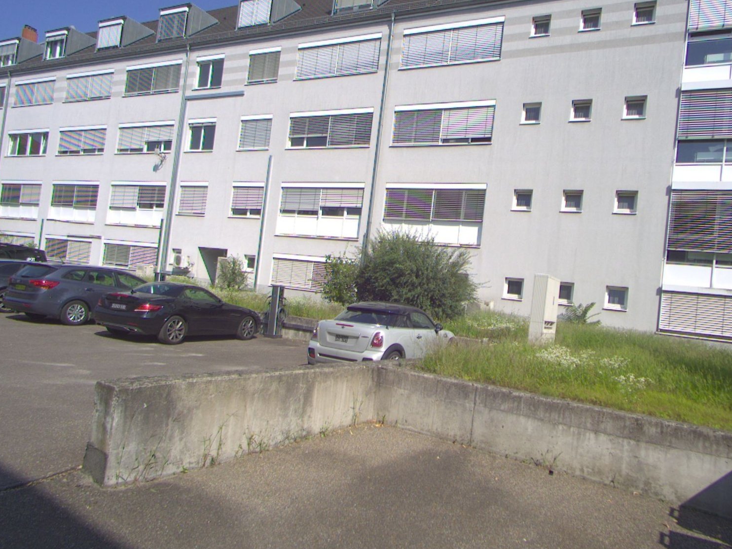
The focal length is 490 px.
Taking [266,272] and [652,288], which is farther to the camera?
[266,272]

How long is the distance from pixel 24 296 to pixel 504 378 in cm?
1162

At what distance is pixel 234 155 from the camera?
23.8 meters

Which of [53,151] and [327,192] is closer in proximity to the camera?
[327,192]

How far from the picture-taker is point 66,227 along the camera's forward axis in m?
29.4

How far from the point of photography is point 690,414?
460 cm

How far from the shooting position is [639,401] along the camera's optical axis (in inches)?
187

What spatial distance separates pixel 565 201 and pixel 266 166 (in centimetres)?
1321

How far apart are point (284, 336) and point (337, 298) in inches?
133

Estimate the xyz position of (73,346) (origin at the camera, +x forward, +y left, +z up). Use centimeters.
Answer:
(933, 529, -126)

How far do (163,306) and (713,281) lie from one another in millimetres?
15217

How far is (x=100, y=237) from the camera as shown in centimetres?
2794

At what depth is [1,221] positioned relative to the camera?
107ft

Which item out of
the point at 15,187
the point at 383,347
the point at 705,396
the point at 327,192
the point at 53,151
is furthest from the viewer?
the point at 15,187

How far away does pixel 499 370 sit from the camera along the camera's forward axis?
5.68 meters

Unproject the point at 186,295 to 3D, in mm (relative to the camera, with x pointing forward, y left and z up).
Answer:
(11448, 4035, -459)

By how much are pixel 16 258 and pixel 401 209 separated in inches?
554

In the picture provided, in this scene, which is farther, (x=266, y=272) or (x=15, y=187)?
(x=15, y=187)

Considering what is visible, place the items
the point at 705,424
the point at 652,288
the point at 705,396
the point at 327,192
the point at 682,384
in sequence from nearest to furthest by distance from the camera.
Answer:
1. the point at 705,424
2. the point at 705,396
3. the point at 682,384
4. the point at 652,288
5. the point at 327,192

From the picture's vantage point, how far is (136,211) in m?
26.9

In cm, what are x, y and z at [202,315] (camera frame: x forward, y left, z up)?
(1167, 377, -93)

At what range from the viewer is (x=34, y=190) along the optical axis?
3141cm

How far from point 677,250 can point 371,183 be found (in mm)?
11608
